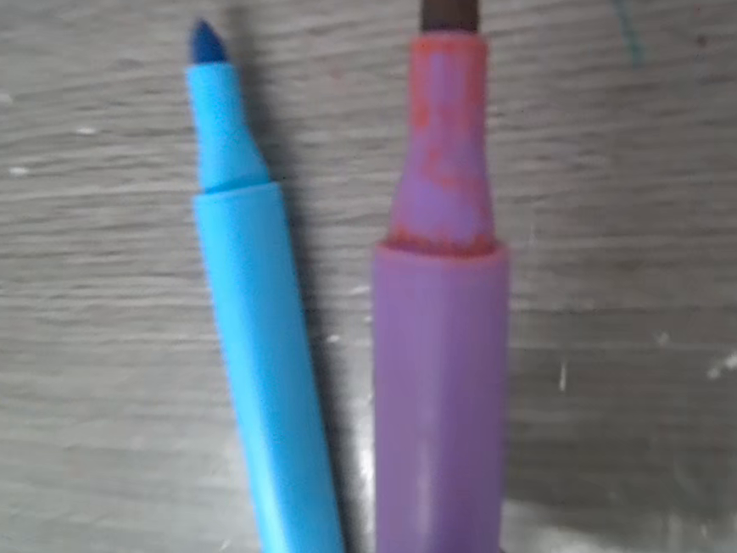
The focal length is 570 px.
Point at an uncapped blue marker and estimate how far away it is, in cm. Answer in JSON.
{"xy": [254, 344], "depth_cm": 10.0}
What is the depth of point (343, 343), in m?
0.108
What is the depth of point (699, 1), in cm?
8.1
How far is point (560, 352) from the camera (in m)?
0.098
